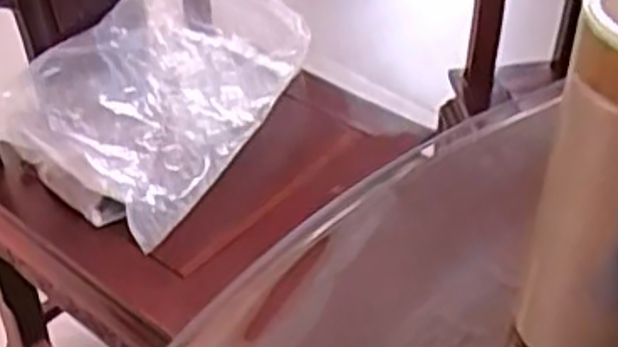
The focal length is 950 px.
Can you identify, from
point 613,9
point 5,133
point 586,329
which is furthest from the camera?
point 5,133

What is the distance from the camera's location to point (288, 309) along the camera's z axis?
1.937 feet

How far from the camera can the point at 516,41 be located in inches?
53.74

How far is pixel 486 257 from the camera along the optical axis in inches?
24.71

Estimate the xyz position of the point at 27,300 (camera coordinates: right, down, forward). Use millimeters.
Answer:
(-396, 181, 1306)

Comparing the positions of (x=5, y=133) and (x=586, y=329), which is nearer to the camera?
(x=586, y=329)

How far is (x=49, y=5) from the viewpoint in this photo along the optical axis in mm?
1195

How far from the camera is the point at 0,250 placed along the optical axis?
1.243 m

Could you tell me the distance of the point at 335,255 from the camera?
621mm

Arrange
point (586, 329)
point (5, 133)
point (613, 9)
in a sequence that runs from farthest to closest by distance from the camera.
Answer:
point (5, 133) > point (586, 329) > point (613, 9)

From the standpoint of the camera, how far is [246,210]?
111.5 centimetres

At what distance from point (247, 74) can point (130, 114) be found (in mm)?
193

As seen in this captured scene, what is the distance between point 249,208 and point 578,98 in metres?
0.694

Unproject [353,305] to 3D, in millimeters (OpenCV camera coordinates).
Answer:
(26, 81, 594)

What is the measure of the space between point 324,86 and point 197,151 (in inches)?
11.69

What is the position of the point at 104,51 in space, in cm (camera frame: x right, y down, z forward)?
(-26.0, -15.6, 118.3)

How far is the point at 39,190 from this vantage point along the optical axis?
117.0 cm

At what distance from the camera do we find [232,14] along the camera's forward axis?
1.317 m

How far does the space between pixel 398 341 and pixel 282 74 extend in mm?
734

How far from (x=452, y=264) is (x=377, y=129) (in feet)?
2.083

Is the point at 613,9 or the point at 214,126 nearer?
the point at 613,9

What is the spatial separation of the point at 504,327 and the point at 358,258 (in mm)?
97
